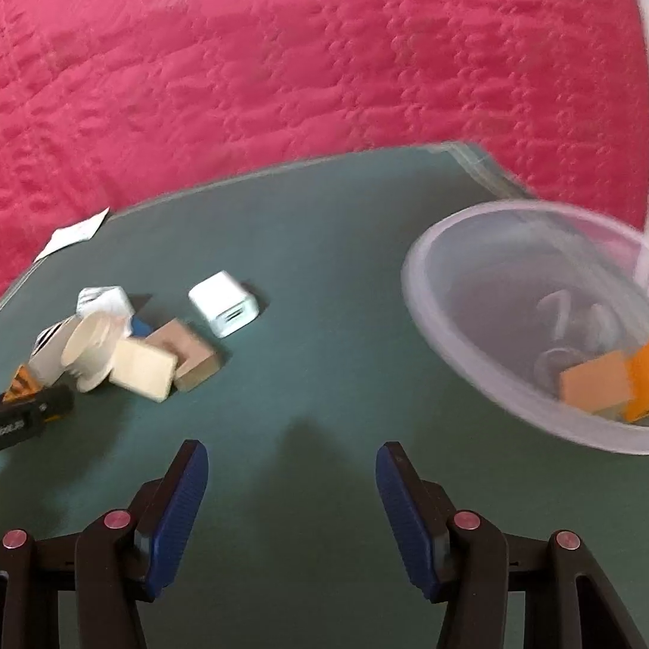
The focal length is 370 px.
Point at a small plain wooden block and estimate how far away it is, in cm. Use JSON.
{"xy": [197, 358], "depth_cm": 21.6}
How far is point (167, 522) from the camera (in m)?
0.075
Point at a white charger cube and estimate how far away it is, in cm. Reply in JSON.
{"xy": [220, 299], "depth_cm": 24.3}
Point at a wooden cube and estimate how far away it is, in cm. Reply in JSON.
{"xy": [598, 385], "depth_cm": 12.6}
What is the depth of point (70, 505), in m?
0.172
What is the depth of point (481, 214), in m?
0.233
